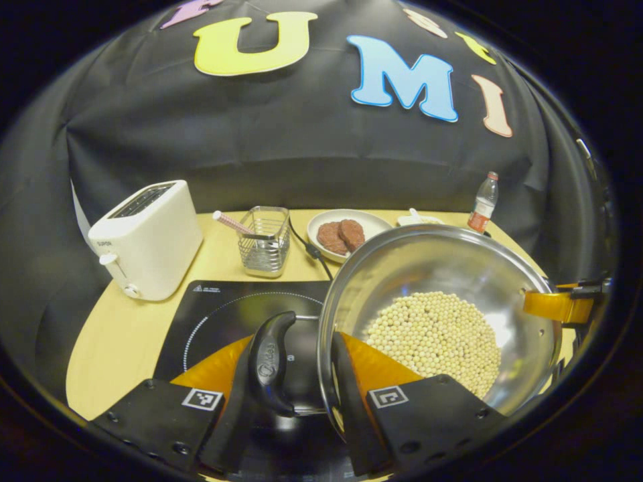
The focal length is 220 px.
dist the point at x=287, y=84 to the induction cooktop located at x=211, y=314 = 58.0 centimetres.
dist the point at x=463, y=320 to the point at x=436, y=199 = 55.4 centimetres.
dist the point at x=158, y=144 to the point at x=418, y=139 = 73.3 centimetres.
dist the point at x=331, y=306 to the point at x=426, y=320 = 14.0 centimetres.
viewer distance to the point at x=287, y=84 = 39.2 centimetres.
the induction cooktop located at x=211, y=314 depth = 25.1 centimetres.
